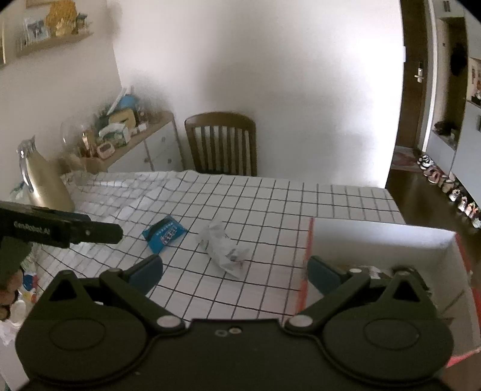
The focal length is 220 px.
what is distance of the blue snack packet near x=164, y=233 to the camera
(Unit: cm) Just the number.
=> 46.2
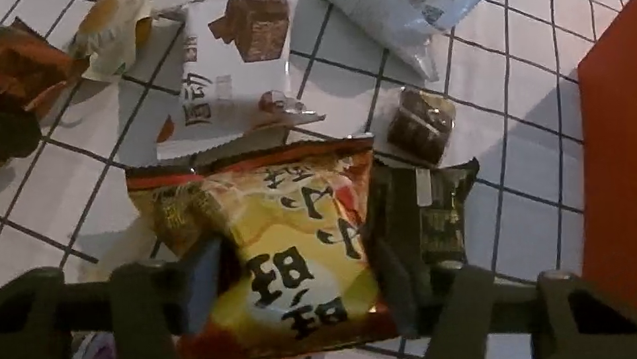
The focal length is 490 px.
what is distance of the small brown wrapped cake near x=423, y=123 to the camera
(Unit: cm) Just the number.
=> 23.2
